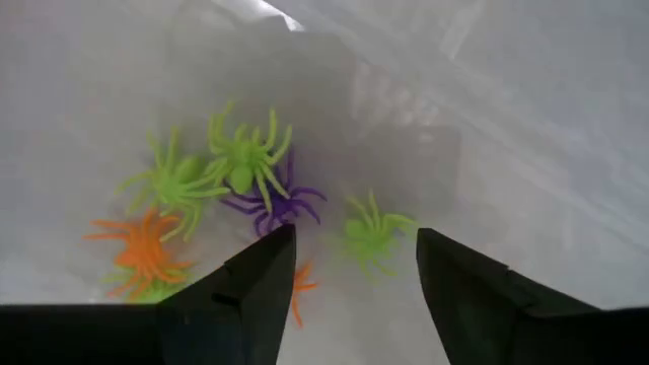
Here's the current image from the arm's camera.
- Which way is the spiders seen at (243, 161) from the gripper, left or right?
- left
